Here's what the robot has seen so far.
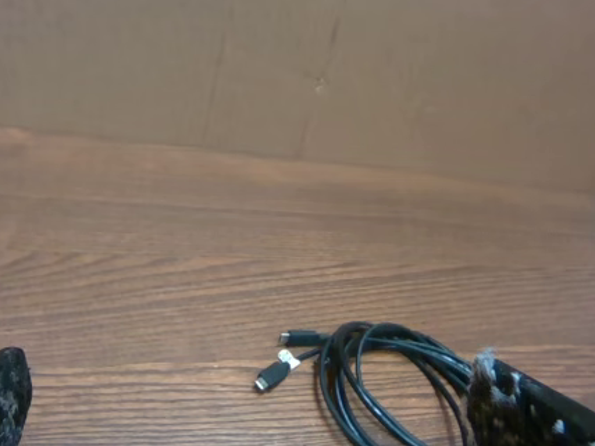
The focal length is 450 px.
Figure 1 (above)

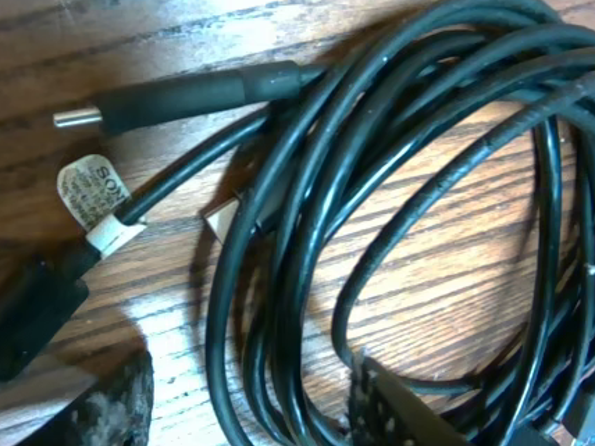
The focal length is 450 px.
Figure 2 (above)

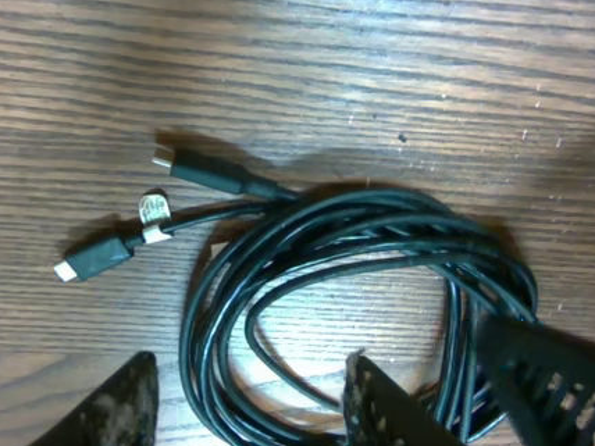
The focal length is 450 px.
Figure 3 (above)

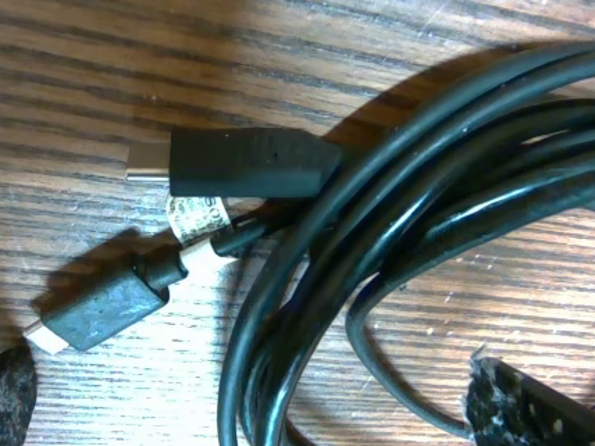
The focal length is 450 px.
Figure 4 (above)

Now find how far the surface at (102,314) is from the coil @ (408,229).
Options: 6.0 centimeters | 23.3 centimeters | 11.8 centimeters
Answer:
6.0 centimeters
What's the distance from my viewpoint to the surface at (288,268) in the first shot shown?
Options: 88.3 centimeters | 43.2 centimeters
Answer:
43.2 centimeters
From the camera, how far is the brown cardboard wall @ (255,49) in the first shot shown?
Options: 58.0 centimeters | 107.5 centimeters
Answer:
58.0 centimeters
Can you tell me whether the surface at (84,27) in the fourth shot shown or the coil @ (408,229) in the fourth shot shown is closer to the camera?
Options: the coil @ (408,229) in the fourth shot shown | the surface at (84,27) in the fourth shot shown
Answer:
the surface at (84,27) in the fourth shot shown
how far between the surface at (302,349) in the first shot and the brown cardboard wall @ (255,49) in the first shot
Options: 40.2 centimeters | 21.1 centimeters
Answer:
40.2 centimeters
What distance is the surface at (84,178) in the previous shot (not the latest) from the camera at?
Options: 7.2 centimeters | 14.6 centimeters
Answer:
14.6 centimeters
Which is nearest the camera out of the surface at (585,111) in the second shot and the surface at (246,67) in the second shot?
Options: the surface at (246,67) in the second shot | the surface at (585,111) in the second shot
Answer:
the surface at (246,67) in the second shot
